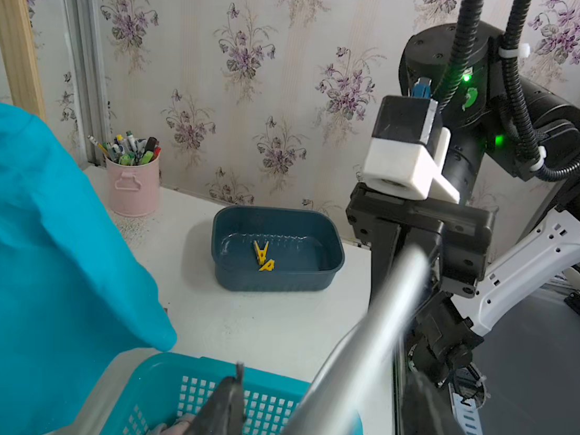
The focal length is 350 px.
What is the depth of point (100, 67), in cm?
74.8
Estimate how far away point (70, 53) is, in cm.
70.5
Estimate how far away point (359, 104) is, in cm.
72.5
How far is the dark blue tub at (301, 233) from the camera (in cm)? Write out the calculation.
Real size ≈ 16.7 cm
Opposite edges: (277, 208), (277, 291)
Apparent size = 291 − 208 = 83 px
Distance = focal length × real size / apparent size = 350 × 16.7 / 83 = 70.4 cm
